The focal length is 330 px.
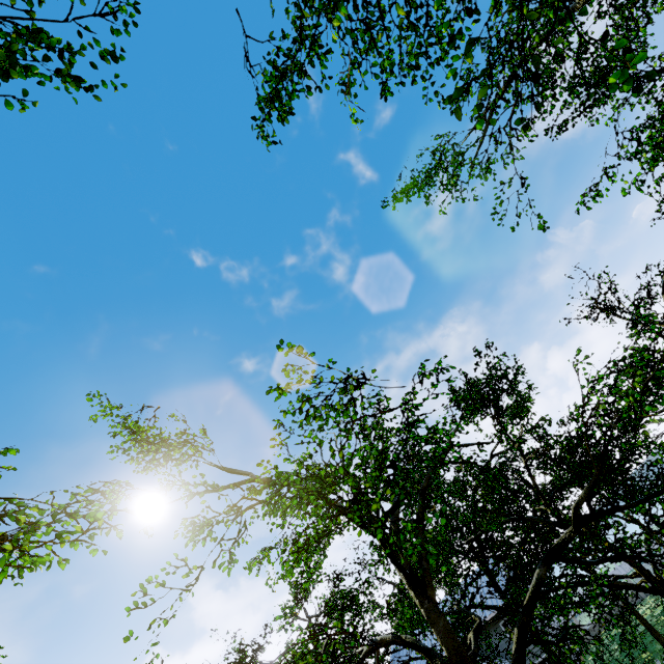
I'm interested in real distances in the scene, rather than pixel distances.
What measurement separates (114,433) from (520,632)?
9.68 meters

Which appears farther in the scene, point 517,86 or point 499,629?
point 499,629

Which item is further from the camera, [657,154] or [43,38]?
[657,154]

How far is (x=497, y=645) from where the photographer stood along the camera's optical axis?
9898 mm

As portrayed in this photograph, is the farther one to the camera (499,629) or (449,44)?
(499,629)

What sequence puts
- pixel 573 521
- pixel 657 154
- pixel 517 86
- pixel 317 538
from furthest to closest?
1. pixel 517 86
2. pixel 657 154
3. pixel 317 538
4. pixel 573 521

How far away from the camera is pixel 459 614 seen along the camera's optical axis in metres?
11.5

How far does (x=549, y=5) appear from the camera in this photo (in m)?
13.3

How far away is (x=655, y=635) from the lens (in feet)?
67.2

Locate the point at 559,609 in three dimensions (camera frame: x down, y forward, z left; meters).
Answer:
(6.72, 8.04, -5.51)

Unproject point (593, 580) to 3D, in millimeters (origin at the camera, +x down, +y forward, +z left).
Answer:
(6104, 8156, -6436)

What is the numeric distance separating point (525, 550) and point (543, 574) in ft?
28.9

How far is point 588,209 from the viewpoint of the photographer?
1722 centimetres

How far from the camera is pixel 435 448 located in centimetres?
751

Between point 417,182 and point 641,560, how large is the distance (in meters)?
27.9

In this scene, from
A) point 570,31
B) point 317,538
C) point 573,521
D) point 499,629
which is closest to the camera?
point 573,521

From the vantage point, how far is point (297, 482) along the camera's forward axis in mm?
5172

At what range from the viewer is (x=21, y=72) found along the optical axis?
818 cm

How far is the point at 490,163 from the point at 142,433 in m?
22.2

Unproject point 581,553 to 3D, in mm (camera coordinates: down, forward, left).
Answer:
(6583, 9867, -7416)

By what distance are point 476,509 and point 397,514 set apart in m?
4.56

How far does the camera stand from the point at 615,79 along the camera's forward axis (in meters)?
2.68

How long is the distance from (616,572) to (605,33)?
76.1 metres
